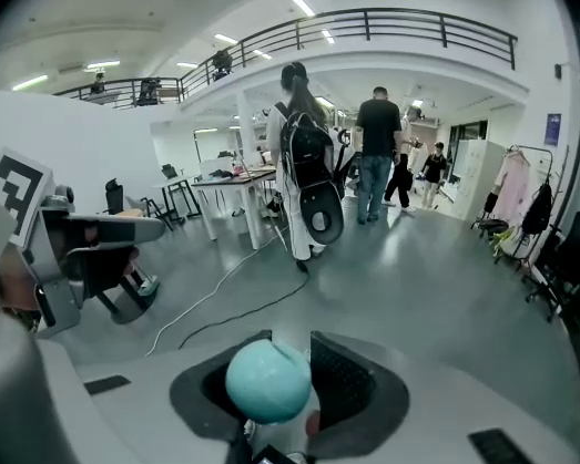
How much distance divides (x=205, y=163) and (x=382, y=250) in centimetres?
216.8

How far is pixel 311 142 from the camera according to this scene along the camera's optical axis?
1016mm

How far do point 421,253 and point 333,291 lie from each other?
1188mm

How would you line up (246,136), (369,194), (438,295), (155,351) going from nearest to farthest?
(155,351) < (438,295) < (369,194) < (246,136)

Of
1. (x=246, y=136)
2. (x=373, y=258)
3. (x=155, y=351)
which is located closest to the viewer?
(x=155, y=351)

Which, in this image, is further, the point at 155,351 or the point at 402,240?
the point at 402,240

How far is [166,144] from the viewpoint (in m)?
4.360

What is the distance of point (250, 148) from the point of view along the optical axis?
3.611m

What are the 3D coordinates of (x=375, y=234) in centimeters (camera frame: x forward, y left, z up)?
(194.6, -106.3, -1.5)

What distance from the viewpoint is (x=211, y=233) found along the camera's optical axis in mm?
2050

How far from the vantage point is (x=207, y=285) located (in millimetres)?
1377

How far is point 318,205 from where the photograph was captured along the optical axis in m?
1.187

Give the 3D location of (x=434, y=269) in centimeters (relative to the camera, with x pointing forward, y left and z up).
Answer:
(128.7, -140.1, -34.2)

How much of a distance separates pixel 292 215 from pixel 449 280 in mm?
1570

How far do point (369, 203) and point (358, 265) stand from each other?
3.820ft

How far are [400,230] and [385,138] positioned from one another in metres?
1.187

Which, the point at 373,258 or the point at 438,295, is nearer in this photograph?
the point at 438,295

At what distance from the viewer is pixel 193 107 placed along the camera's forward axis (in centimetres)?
384.5

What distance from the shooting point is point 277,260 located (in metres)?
1.607

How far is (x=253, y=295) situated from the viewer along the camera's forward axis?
48.71 inches

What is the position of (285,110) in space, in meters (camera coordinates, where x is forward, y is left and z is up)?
(0.956, 0.034, 0.780)

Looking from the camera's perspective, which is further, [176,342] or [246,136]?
[246,136]

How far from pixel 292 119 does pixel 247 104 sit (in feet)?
10.675
